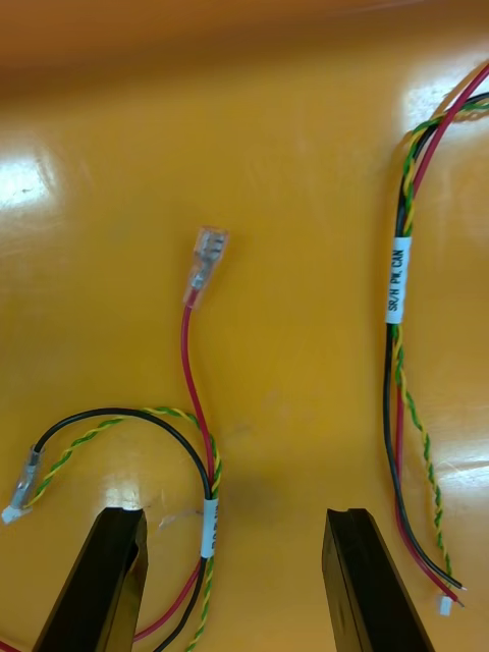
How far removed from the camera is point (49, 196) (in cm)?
11.1

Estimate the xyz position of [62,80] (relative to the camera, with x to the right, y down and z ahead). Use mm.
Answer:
(-45, -64, 103)

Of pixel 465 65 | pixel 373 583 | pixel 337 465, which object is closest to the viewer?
pixel 373 583

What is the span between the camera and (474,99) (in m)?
0.10

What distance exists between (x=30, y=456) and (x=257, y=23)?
142 mm

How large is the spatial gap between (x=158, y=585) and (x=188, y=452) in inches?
2.20

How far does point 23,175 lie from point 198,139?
49 mm

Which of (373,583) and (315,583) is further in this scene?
(315,583)

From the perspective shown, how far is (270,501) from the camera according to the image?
0.13m

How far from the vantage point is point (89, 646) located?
66 mm

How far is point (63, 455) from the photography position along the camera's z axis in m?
0.13

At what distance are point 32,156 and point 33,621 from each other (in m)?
0.16

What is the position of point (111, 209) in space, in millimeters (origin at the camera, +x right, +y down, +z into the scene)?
(-34, -32, 111)

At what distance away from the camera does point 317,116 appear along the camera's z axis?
10.5cm

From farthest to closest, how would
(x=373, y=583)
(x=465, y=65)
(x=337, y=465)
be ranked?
1. (x=337, y=465)
2. (x=465, y=65)
3. (x=373, y=583)

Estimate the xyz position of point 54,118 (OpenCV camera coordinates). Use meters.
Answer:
(-0.048, -0.055, 0.106)

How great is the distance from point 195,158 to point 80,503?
11.6 cm

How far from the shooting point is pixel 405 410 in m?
0.12

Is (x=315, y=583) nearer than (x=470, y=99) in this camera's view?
No

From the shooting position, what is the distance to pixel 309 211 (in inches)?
4.38

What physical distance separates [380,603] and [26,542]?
12.2 centimetres

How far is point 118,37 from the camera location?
10.0 centimetres
